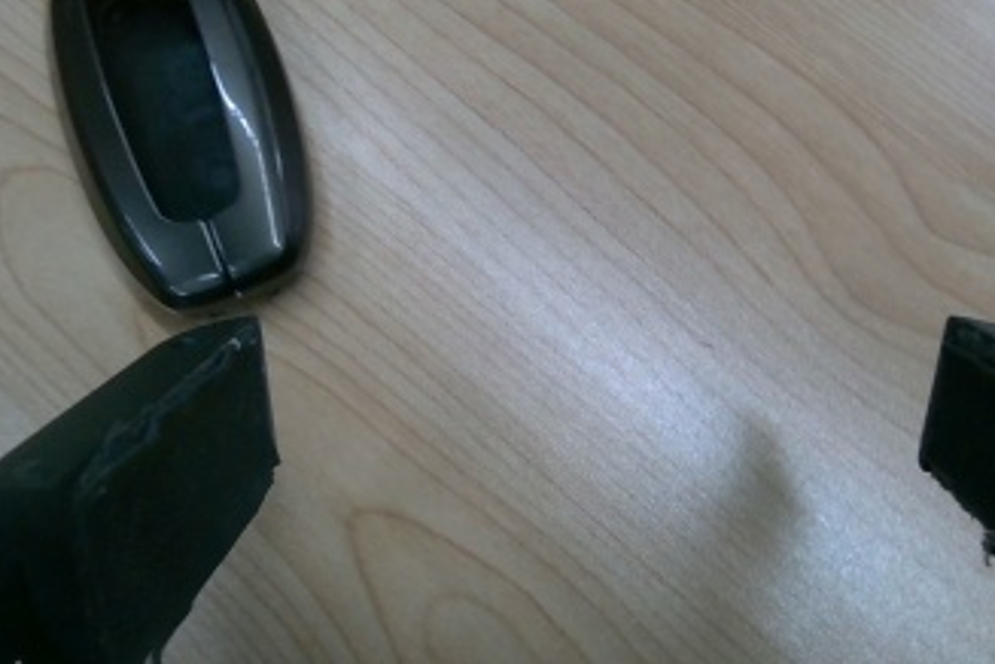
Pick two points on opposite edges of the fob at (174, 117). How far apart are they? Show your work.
True size ≈ 4.0 cm
Edge pixels: (70, 143), (288, 89)
Apparent size = √((288 - 70)² + (143 - 89)²) = 225 px
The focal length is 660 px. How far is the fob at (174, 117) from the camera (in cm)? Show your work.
Depth = focal length · true size / apparent size = 660 · 4.0 / 225 = 11.7 cm
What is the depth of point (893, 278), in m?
0.135
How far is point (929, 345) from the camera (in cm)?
13.1
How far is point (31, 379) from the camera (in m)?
0.119
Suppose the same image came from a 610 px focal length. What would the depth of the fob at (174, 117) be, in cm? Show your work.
Depth = focal length · true size / apparent size = 610 · 4.0 / 225 = 10.8 cm
